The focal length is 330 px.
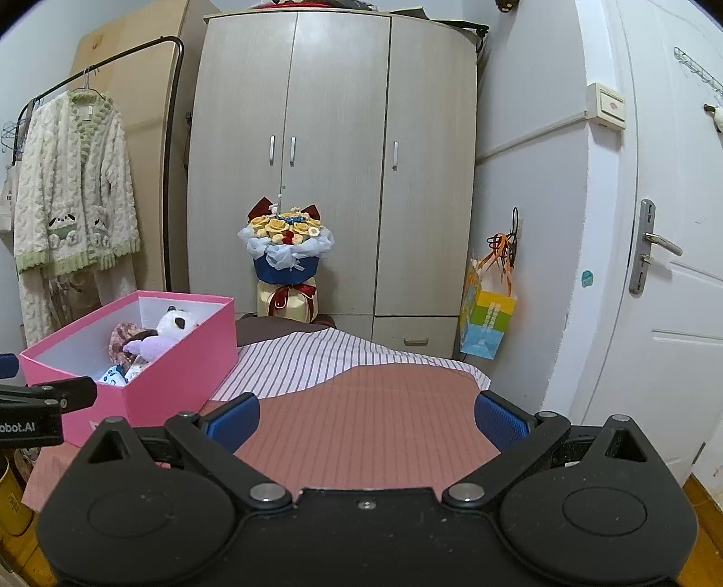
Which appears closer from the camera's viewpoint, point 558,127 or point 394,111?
point 558,127

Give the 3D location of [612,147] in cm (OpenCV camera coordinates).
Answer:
(52.9, -36.9, 50.6)

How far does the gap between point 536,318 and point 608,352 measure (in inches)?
8.16

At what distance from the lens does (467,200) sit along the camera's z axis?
46.08 inches

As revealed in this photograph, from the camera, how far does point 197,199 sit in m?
1.047

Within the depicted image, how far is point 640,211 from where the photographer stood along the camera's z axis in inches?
21.35

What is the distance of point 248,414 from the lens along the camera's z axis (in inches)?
4.58

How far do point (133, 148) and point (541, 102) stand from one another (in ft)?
4.840

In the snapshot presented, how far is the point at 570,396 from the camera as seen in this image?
69.3cm

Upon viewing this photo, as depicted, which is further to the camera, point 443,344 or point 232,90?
point 443,344

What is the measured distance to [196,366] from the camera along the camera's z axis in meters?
0.385

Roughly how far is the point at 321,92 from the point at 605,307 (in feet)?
3.579

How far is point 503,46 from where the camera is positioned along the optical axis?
0.846 meters

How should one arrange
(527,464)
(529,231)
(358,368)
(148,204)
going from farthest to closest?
(148,204), (529,231), (358,368), (527,464)

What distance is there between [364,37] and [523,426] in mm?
1342

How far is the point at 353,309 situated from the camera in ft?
4.141

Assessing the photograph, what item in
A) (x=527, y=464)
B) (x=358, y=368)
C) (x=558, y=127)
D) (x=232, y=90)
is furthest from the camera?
(x=232, y=90)

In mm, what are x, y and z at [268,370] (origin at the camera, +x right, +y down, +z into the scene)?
(-155, 81, 516)

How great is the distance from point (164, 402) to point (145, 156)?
1248 millimetres

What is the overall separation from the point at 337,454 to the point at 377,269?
92.7 centimetres

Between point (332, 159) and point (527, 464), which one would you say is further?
point (332, 159)

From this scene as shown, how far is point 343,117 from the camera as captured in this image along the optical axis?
1.018 metres

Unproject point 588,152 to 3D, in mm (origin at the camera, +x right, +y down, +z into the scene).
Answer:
(459, -346, 521)
